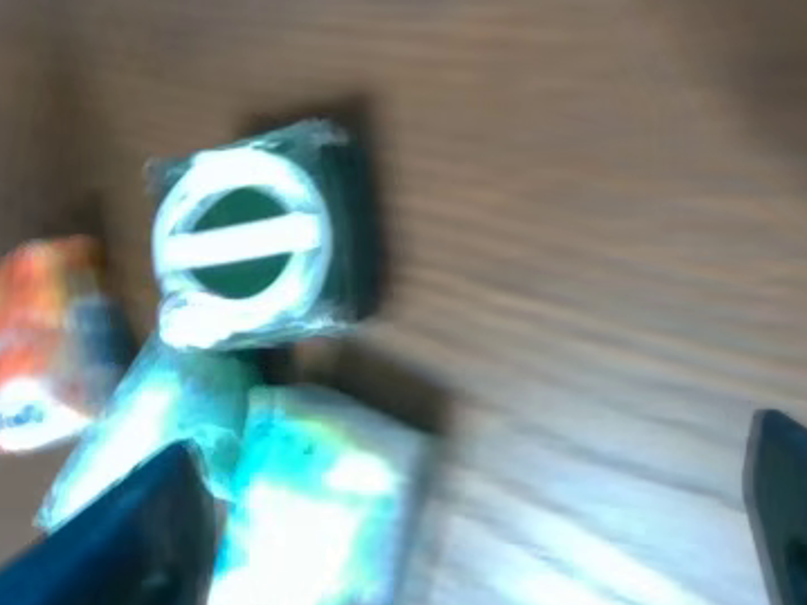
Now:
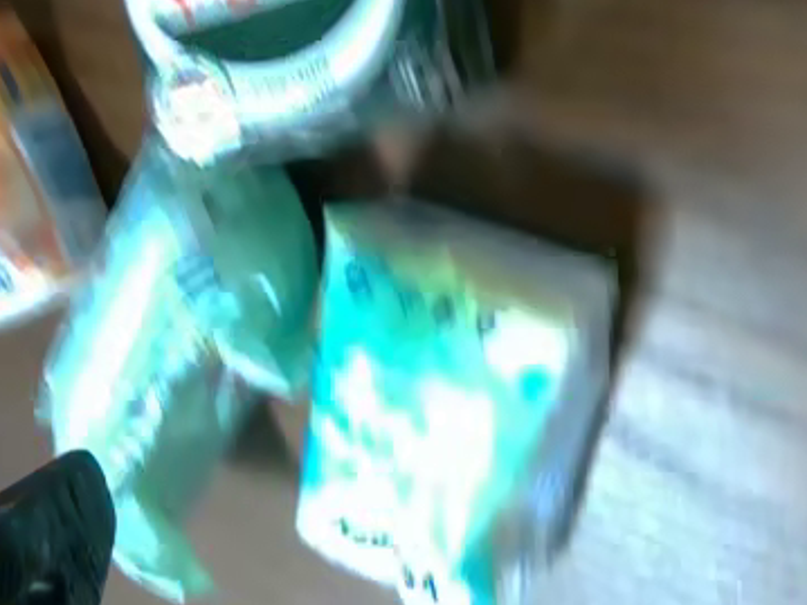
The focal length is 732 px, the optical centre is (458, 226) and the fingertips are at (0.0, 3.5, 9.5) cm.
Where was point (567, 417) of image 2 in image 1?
[395, 534]
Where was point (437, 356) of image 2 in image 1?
[322, 485]
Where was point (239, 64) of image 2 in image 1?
[220, 297]
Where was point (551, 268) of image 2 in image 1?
[397, 433]
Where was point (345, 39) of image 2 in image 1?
[287, 287]
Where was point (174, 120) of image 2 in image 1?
[170, 325]
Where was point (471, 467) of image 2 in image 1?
[334, 559]
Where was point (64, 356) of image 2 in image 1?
[71, 471]
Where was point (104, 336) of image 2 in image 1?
[104, 457]
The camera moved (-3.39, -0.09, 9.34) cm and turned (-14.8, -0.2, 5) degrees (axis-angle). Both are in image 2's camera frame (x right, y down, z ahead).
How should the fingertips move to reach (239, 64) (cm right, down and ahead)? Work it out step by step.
Match in image 1: (220, 297)
Lens distortion: small
Corrected for the turn = (220, 297) rotated by (14.8, 0.2, -5) degrees = (221, 128)
Parallax in y = 128 - 64 = 64 px
Pixels from centre = 128 - 226 = -98 px
Depth = (focal length · move down - pixels from centre · move ahead) / parallax = (732 · (-0.09) - (-98) · 9.34) / 64 = (-65.88 - (-915.32)) / 64 = 849.44 / 64 = 13.3 cm
Right of the camera = (x - centre x) · depth / focal length = (239 - 458) · 13.3 / 732 = -4.0 cm
Down from the camera = (y - centre y) · depth / focal length = (64 - 226) · 13.3 / 732 = -2.9 cm
Offset = (right, down, depth) - fingertips = (-4.0, -2.9, 13.3) - (0.0, 3.5, 9.5) = (-4.0, -6.4, 3.8) cm
Between the fingers? no
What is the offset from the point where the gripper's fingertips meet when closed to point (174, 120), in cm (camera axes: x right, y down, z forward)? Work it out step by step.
Match in image 1: (170, 325)
Lens distortion: small
Corrected for the turn = (170, 325) rotated by (14.8, 0.2, -5) degrees = (176, 160)
Parallax in y = 160 - 120 = 40 px
Pixels from centre = 160 - 226 = -66 px
Depth = (focal length · move down - pixels from centre · move ahead) / parallax = (732 · (-0.09) - (-66) · 9.34) / 40 = (-65.88 - (-616.44)) / 40 = 550.56 / 40 = 13.8 cm
Right of the camera = (x - centre x) · depth / focal length = (174 - 458) · 13.8 / 732 = -5.4 cm
Down from the camera = (y - centre y) · depth / focal length = (120 - 226) · 13.8 / 732 = -2.0 cm
Offset = (right, down, depth) - fingertips = (-5.4, -2.0, 13.8) - (0.0, 3.5, 9.5) = (-5.4, -5.5, 4.3) cm
Between the fingers? no
